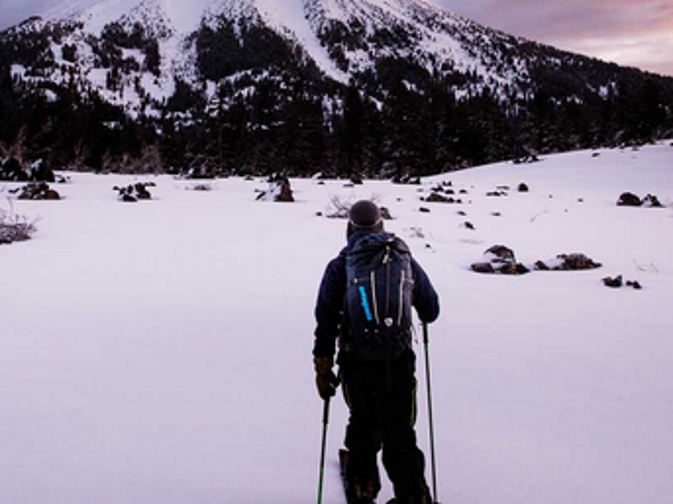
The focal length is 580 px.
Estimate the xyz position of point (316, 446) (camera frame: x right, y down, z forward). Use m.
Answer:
(-0.17, 1.26, 3.94)

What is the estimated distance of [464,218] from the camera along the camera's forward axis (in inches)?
623

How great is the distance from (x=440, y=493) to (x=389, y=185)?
2221cm

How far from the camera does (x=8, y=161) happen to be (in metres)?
18.0

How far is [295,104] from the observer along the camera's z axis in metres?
58.3

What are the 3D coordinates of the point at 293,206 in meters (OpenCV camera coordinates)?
(-1.34, -1.29, 16.27)

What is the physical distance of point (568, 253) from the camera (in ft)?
35.9

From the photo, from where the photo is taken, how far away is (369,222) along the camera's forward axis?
10.6 feet

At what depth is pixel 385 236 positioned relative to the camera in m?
3.30

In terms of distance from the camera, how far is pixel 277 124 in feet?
183

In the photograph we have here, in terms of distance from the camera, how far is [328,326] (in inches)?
126

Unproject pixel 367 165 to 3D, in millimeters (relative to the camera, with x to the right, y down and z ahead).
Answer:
(2264, -7877, 53528)

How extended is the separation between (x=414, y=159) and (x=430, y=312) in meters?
48.5

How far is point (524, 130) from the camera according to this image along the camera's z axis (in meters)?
58.6
